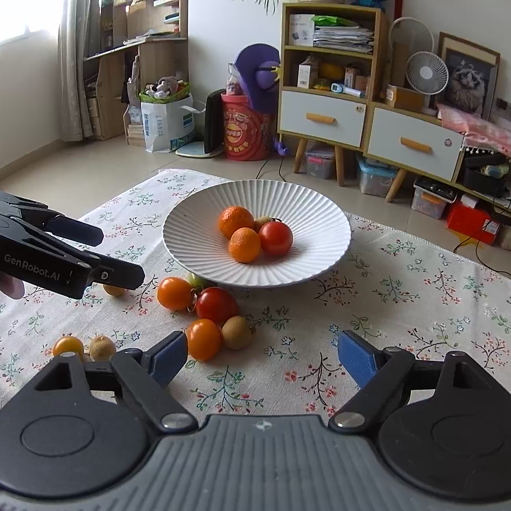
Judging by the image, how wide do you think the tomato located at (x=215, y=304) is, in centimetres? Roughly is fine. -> roughly 4 cm
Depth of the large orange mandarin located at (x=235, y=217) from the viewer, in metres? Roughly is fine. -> The camera is 0.32 m from the large orange mandarin located at (x=235, y=217).
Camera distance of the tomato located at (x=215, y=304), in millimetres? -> Somewhere near 247 mm.
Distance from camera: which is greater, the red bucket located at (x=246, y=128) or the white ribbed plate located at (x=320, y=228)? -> the red bucket
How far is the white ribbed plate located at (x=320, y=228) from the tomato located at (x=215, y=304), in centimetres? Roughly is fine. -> ~16 cm
